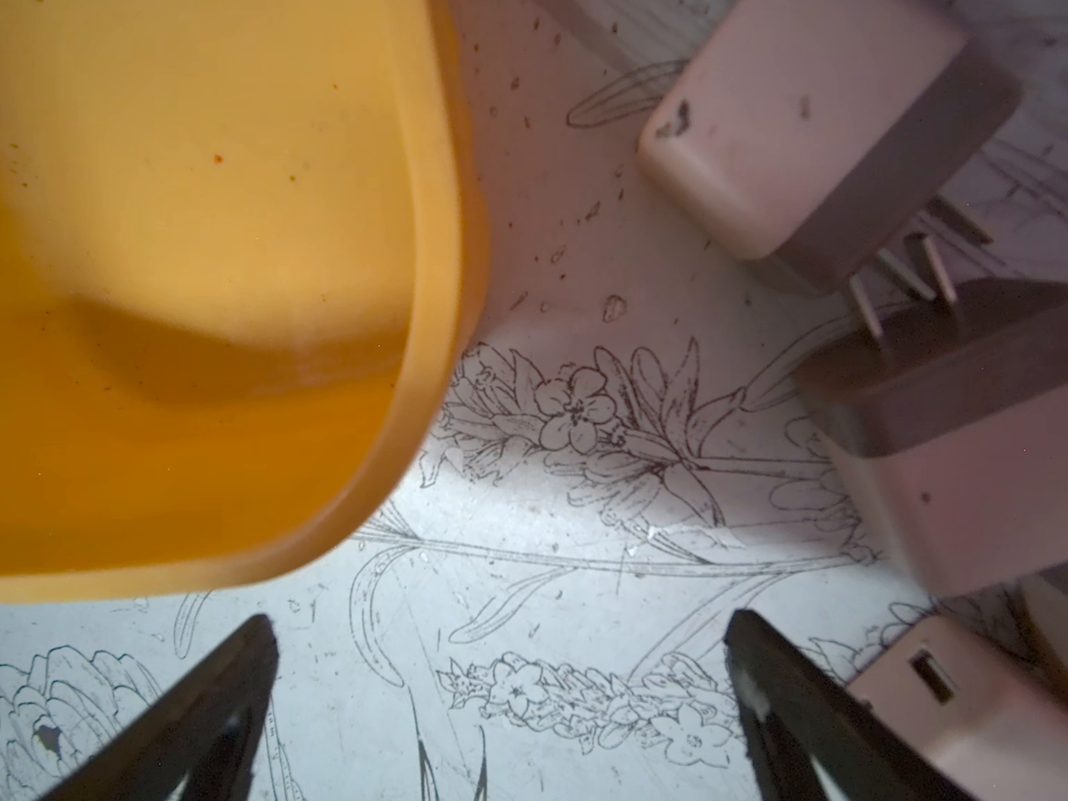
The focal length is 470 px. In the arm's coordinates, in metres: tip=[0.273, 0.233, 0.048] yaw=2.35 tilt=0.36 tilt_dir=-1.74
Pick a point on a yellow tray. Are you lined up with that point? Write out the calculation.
Yellow tray: pixel (166, 230)
Where the gripper would land: (535, 541)
Offset right in the image ~ -0.109 m
Offset up in the image ~ 0.081 m
Image right, in the arm's axes = (cos(yaw), sin(yaw)) = (cos(2.35), sin(2.35)) = (-0.703, 0.711)
Image up, in the arm's axes = (-sin(yaw), cos(yaw)) = (-0.711, -0.703)
Move = offset right * image right + offset up * image up = -0.109 * (-0.703, 0.711) + 0.081 * (-0.711, -0.703) = (0.019, -0.134) m
Goal = tip + move = (0.273, 0.233) + (0.019, -0.134) = (0.292, 0.099) m
Distance to move = sqrt(0.019**2 + (-0.134)**2) = 0.135 m
Lined up (within 0.02 m)? 0.135 >= 0.02, so no
